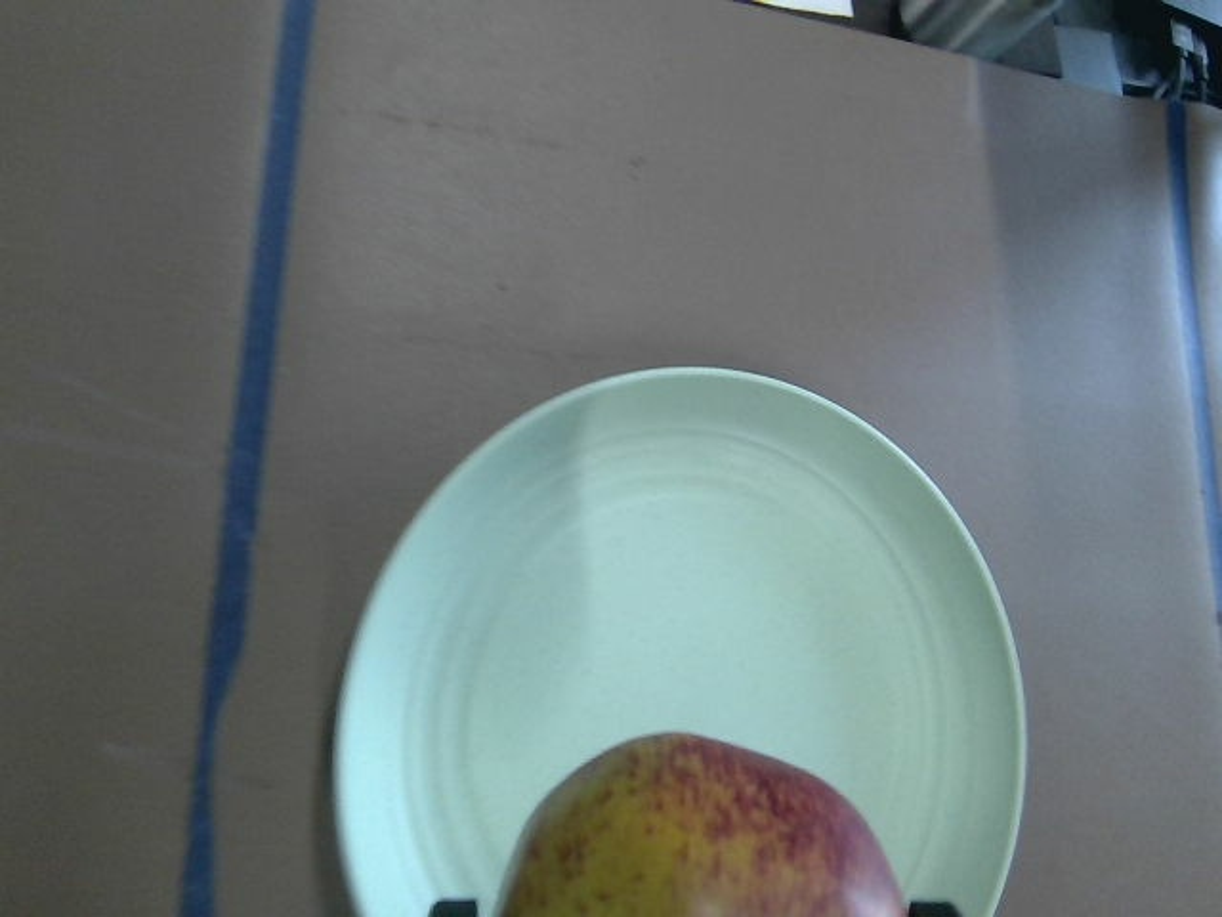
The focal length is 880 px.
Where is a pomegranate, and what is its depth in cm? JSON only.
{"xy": [695, 831], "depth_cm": 14.2}
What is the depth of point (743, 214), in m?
0.34
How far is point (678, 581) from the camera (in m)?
0.30
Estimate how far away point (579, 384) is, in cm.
31.0
